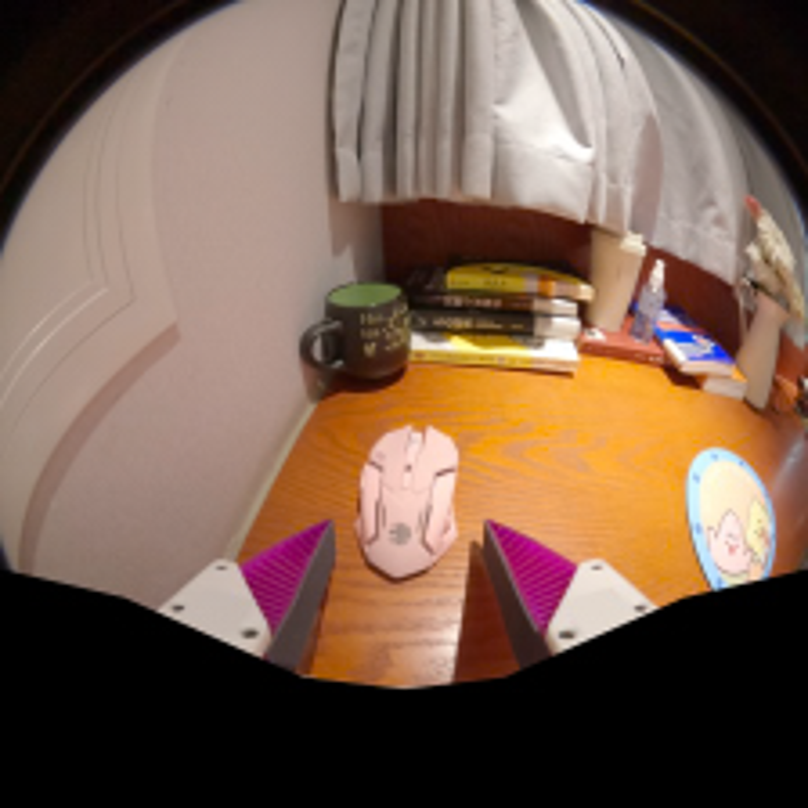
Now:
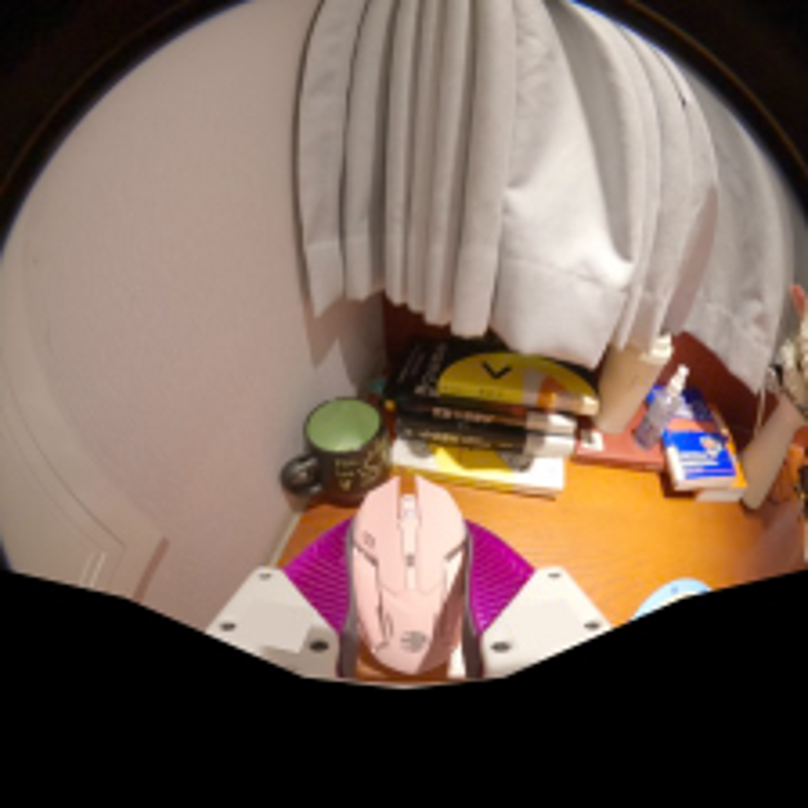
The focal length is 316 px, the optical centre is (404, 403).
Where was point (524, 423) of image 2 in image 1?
[531, 306]
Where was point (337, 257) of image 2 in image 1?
[357, 166]
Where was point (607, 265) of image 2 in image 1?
[574, 149]
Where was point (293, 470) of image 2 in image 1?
[315, 334]
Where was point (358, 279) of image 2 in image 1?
[374, 185]
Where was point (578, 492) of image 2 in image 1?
[594, 373]
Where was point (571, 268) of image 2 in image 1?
[548, 149]
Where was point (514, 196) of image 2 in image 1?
[499, 109]
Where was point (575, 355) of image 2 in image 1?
[564, 210]
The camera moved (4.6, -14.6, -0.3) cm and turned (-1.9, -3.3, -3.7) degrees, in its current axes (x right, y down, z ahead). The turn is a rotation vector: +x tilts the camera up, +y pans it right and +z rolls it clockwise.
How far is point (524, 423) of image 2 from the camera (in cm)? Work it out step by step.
In image 1: (531, 306)
Lens distortion: too large to triangulate
Depth: about 34.9 cm
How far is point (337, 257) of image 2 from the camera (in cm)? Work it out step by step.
In image 1: (357, 166)
Lens distortion: too large to triangulate
Depth: about 28.7 cm
